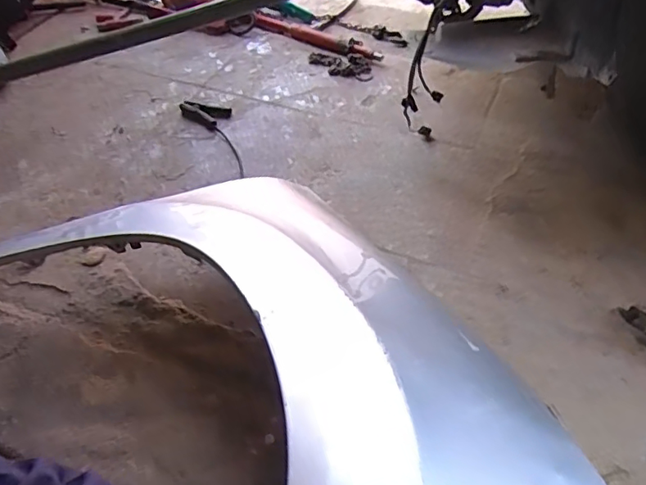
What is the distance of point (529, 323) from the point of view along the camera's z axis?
3.422ft

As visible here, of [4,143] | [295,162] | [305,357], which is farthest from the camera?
[4,143]

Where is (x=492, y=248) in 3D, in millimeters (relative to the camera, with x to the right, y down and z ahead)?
(355, 13, 1169)

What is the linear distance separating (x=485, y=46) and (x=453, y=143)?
10.88 inches

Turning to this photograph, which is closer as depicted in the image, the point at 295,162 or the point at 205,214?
the point at 205,214

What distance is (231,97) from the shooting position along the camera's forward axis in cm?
161.5

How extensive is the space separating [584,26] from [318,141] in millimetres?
650

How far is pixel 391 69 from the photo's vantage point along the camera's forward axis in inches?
65.43

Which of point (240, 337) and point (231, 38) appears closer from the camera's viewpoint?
point (240, 337)

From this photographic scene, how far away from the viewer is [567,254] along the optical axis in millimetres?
1169

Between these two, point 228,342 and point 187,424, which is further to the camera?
point 228,342

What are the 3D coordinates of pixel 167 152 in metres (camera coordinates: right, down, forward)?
(-0.414, -0.239, 1.438)

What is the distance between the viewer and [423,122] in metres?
1.451

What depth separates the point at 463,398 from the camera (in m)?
0.596

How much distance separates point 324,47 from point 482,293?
3.398ft

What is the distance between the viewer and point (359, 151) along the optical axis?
4.627 feet

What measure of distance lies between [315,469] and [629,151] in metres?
1.061

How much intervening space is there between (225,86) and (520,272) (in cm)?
103.0

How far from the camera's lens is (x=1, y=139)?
157.7 cm

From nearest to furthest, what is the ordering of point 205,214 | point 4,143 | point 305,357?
1. point 305,357
2. point 205,214
3. point 4,143

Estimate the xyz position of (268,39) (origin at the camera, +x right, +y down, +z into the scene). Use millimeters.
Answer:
(-187, -689, 1855)

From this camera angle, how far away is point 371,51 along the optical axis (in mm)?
1732

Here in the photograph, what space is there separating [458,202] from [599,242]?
30.1 centimetres
